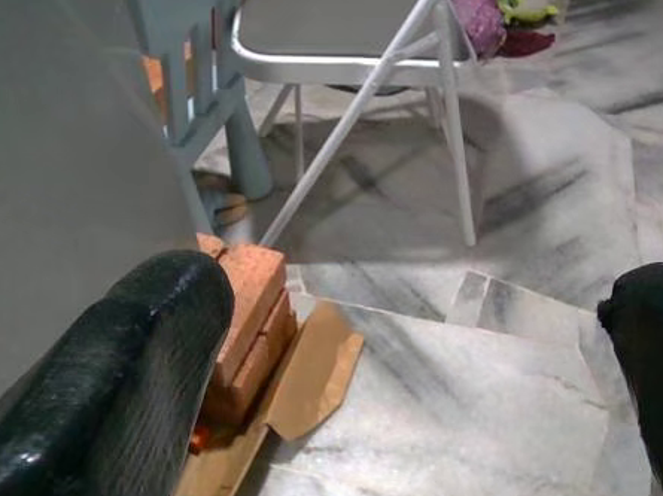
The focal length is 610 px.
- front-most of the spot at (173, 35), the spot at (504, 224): spot at (173, 35)
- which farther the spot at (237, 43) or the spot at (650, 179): spot at (650, 179)
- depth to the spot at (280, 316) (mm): 942
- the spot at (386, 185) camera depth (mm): 1306
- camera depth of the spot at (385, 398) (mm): 956
